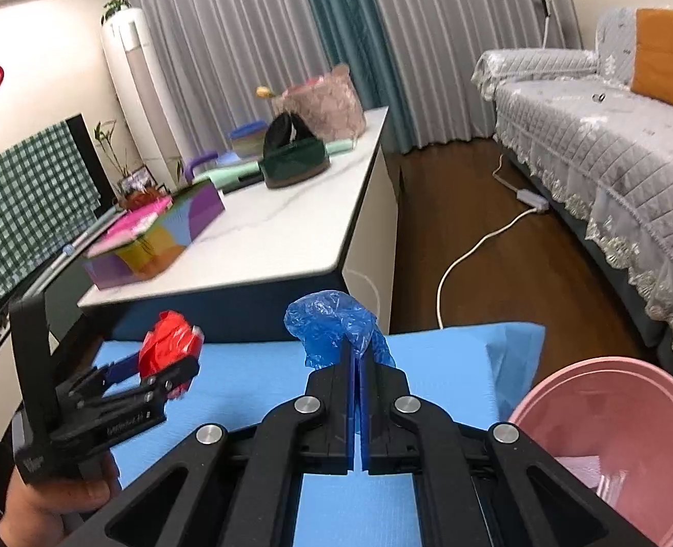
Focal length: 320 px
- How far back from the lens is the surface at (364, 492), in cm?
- 21 centimeters
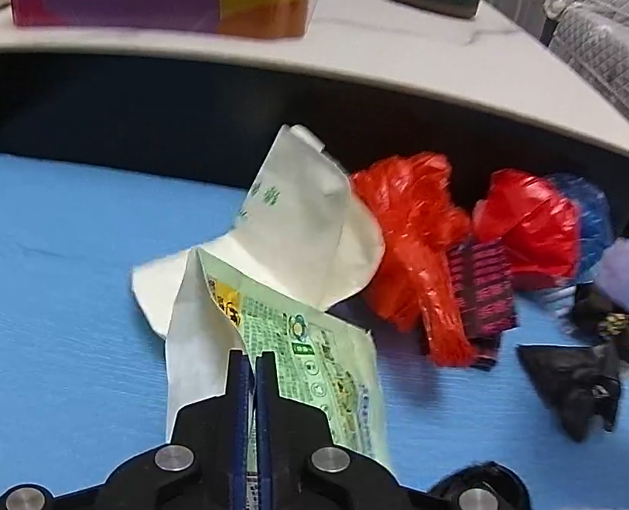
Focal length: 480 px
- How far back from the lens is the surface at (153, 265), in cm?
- 25 centimeters
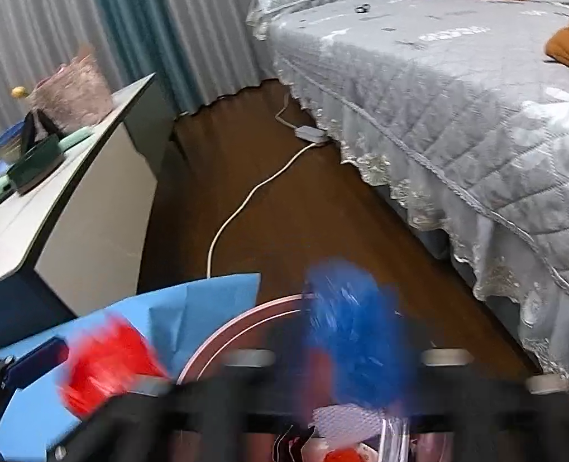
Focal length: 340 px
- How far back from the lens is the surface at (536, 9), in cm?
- 47 centimeters
